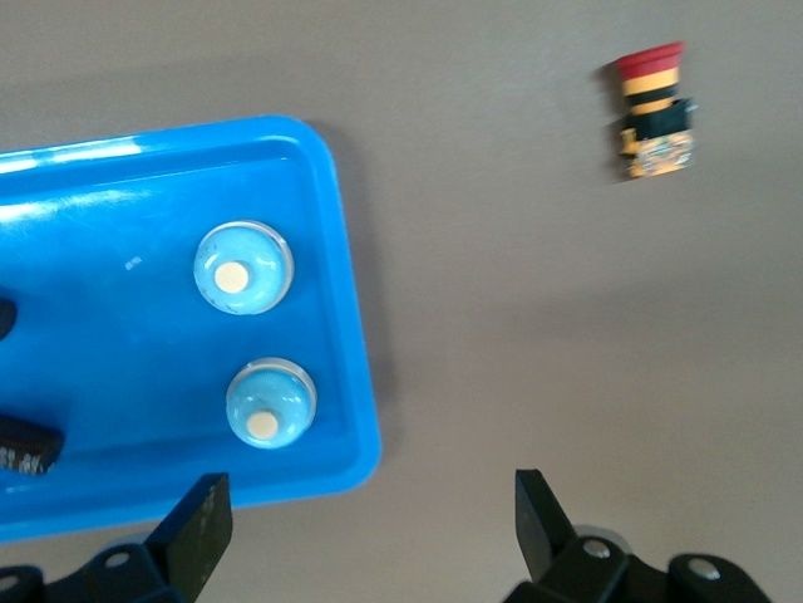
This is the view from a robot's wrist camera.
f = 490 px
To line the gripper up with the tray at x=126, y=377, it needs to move 192 mm to the left.
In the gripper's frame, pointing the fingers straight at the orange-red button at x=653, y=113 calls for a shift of 169 mm to the right and 162 mm up.
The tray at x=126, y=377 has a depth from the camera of 355 mm.
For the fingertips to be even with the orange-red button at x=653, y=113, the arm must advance 158 mm.
